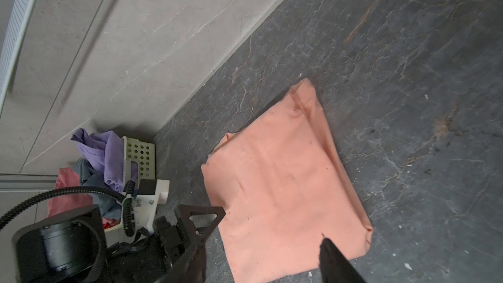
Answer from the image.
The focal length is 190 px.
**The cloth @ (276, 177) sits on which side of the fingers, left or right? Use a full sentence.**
Relative to the end effector, the cloth @ (276, 177) falls on the right.

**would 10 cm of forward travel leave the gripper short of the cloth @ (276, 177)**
Yes

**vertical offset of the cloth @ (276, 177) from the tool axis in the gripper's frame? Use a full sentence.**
The gripper's vertical error to the cloth @ (276, 177), expressed in its own frame, is 11.0 cm down.

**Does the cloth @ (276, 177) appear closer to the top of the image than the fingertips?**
Yes.

